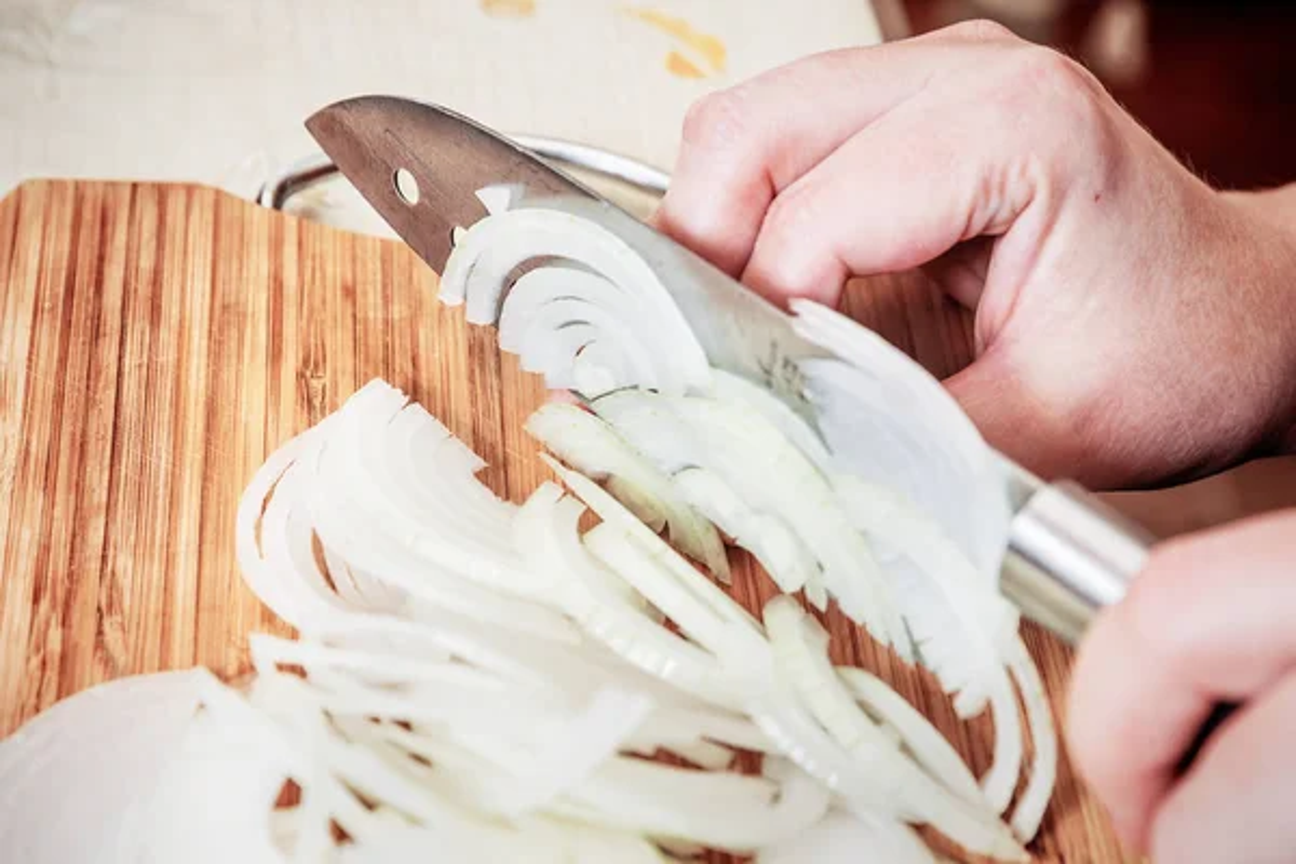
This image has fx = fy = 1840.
3D distance between the knife seen at <716, 309> and the knife handle seen at <1070, 558> - 0.097 m.
the knife handle z-depth - 0.356 m.
camera-to-pixel <370, 603> distance - 0.414 m.
closest between pixel <288, 68> and the knife - The knife.
pixel <273, 519> distance to camera - 0.422 m.
pixel <955, 273> depth - 0.471 m.
pixel <273, 519> ↔ pixel <955, 273> distance - 0.182 m.
